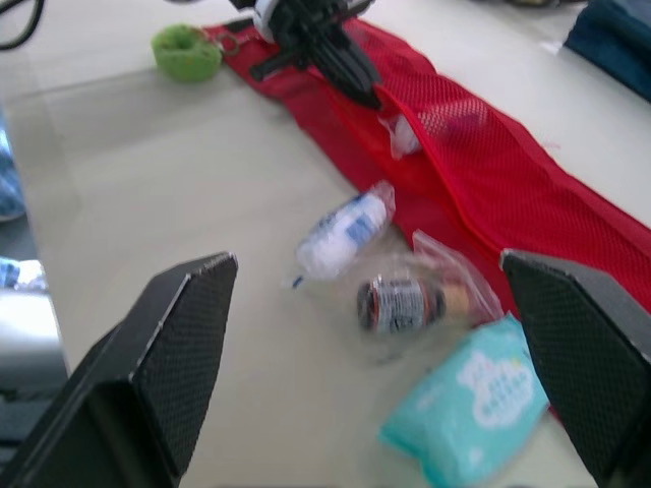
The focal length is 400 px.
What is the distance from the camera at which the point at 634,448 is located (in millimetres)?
61

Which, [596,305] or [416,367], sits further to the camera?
[416,367]

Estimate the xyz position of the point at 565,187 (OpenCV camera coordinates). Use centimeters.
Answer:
(18.8, -4.5, 31.0)

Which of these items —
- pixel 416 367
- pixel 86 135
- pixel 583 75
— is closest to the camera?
pixel 416 367

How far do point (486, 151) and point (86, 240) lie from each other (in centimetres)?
30.0

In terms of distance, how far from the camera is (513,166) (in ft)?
1.044

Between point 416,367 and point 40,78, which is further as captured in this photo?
point 40,78

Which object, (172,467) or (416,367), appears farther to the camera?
(416,367)

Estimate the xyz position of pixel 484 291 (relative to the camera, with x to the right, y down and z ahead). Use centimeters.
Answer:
(9.5, 2.8, 23.8)

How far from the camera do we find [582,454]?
0.234 feet

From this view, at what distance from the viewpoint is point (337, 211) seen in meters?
0.245

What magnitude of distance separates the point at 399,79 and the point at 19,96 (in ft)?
1.066

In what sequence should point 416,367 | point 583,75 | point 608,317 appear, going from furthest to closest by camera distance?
point 583,75
point 416,367
point 608,317

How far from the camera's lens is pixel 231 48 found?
0.375 meters

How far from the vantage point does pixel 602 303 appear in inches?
2.64

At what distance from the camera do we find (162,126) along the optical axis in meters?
0.315

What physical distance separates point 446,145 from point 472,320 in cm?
15.2

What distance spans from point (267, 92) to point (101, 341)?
32.1 centimetres

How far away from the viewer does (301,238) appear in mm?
260

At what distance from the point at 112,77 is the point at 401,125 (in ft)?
0.841

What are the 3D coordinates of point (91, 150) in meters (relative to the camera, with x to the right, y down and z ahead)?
(-0.174, -0.069, 0.290)

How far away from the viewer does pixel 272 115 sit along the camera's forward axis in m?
0.338

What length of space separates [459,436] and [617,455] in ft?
0.379
